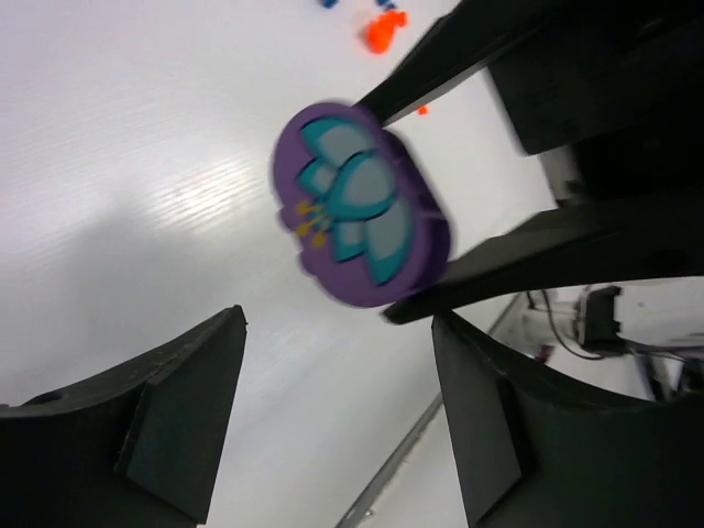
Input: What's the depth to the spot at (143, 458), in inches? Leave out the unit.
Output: 3.1
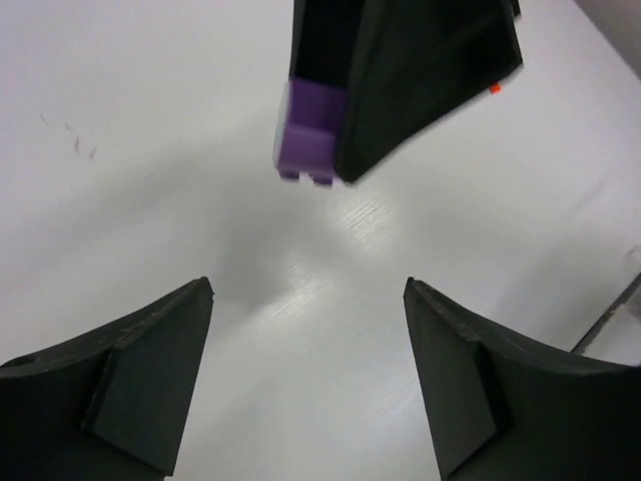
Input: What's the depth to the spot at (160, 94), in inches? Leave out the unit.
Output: 16.3
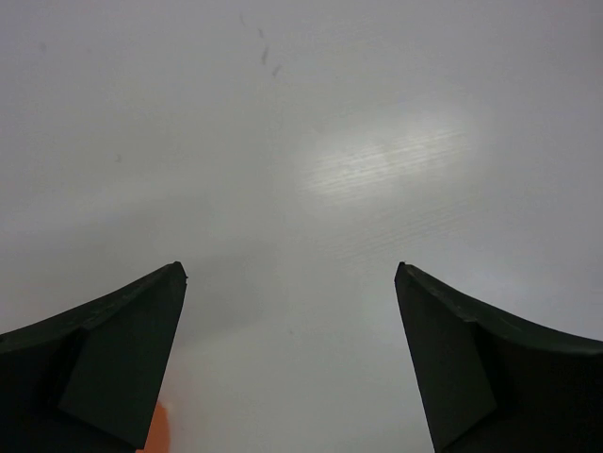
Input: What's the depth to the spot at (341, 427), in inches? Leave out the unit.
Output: 15.4
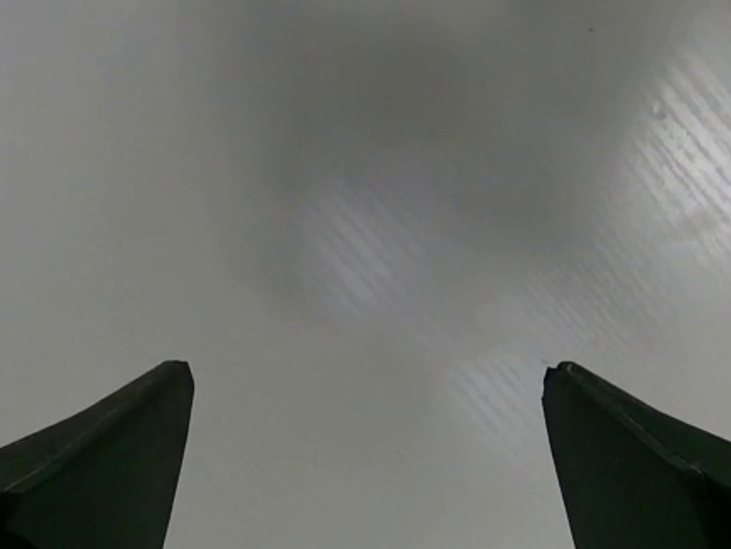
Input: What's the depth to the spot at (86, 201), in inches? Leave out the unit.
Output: 9.5
